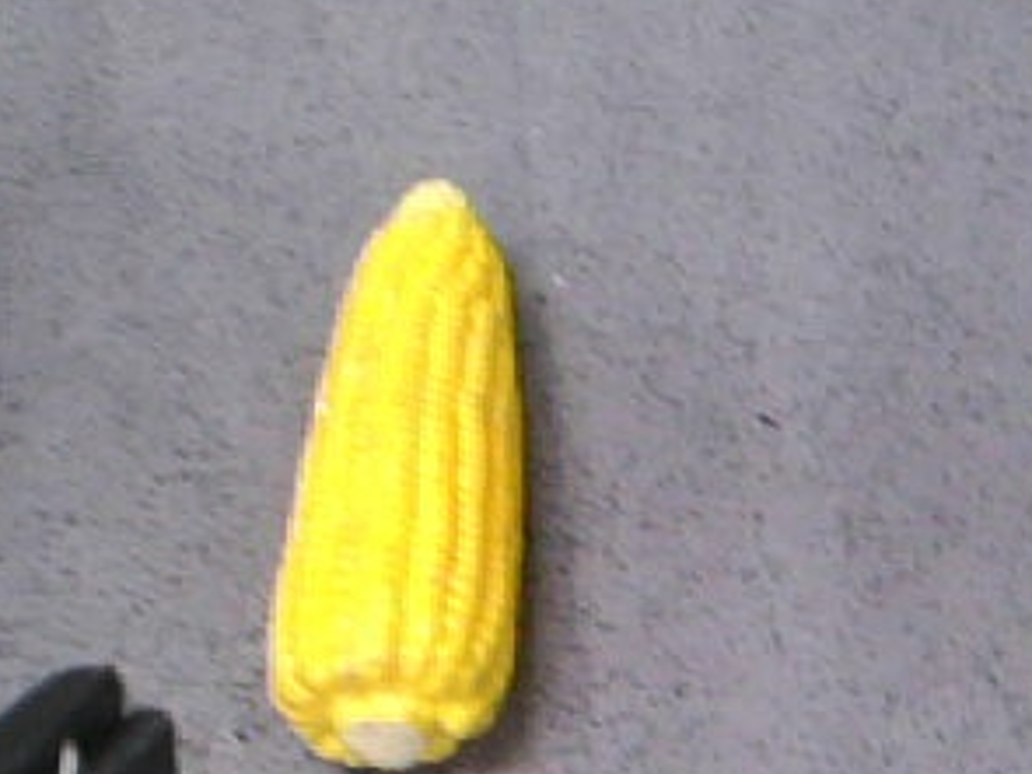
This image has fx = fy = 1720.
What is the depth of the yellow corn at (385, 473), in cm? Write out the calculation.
Real span ≈ 4.9 cm
Endpoints: (302, 467), (521, 484)
Apparent span = √((521 - 302)² + (484 - 467)²) = 220 px
Depth = focal length × real span / apparent span = 1720 × 4.9 / 220 = 38.3 cm
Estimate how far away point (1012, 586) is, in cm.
40.7
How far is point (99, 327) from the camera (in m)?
0.481
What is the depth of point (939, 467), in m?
0.437
